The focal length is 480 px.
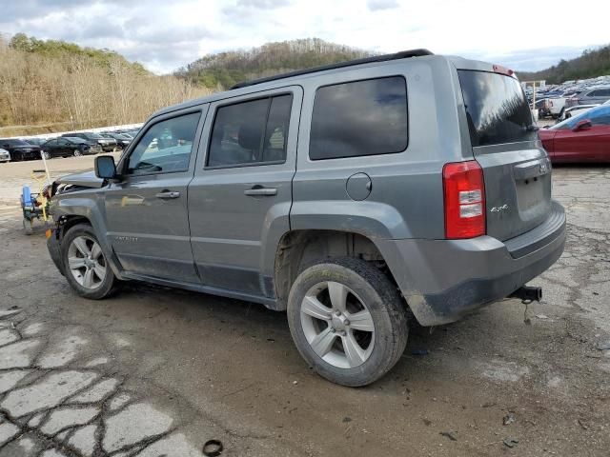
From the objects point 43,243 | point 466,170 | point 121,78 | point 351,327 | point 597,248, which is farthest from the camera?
point 121,78

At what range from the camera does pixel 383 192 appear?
8.75 ft

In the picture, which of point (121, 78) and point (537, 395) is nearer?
point (537, 395)

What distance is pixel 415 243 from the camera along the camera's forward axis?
260 cm

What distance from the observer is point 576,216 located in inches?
271

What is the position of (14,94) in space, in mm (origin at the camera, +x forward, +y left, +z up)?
(64500, 39045, 18016)

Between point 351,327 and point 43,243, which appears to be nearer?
point 351,327

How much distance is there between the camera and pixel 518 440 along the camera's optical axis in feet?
7.95

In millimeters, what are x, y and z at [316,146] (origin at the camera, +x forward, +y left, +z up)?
(3016, -75, 519)

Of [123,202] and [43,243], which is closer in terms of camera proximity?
[123,202]

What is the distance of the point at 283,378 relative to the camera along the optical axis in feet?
10.4

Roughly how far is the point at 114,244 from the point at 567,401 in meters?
3.76

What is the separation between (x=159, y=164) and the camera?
4031 mm

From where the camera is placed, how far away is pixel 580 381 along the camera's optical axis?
290 cm

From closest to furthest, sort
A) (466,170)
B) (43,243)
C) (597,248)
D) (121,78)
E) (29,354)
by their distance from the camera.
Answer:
(466,170)
(29,354)
(597,248)
(43,243)
(121,78)

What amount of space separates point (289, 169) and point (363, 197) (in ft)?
1.98

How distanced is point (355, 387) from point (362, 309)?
0.49 meters

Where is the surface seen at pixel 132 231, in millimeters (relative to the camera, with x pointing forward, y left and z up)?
(4203, 1508, -29)

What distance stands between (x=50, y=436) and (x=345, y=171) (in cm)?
225

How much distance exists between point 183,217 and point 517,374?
102 inches

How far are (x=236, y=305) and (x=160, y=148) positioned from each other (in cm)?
158

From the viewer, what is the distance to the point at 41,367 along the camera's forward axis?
11.5 feet

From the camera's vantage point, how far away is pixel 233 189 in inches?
132
